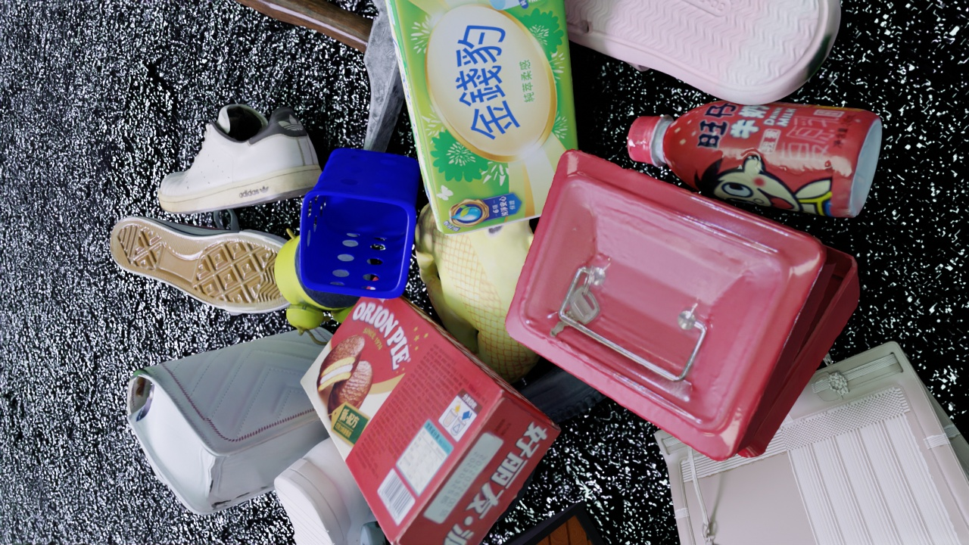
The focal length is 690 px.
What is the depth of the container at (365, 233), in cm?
57.2
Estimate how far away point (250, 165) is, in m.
0.683
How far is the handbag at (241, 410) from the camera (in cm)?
65.7
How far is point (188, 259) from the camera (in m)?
0.726
